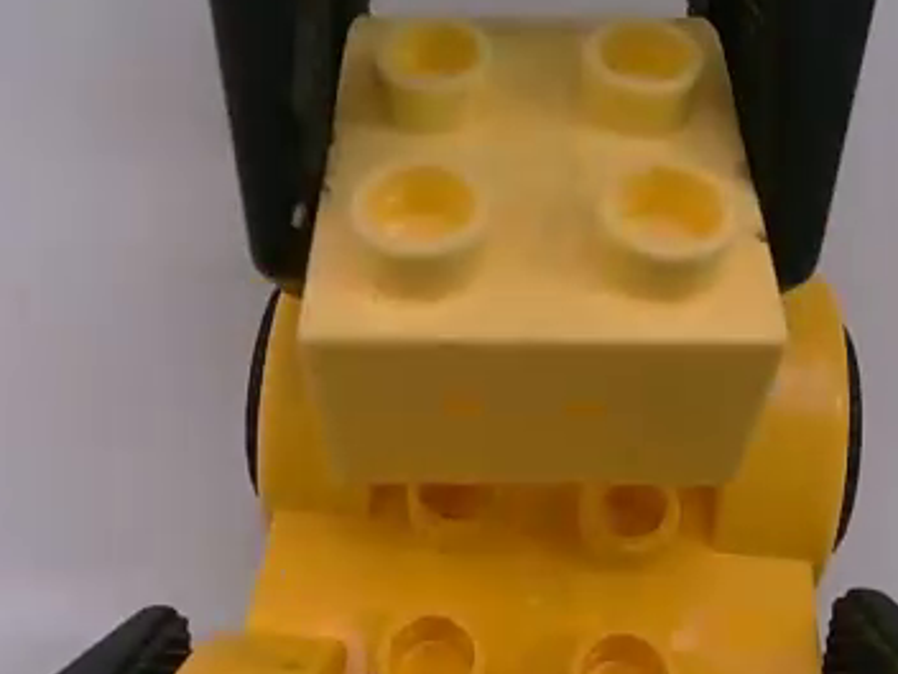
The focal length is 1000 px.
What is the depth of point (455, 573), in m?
0.090
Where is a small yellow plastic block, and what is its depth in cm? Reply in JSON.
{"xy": [544, 297], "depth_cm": 7.1}
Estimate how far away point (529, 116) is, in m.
0.082
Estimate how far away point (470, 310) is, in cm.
7.0
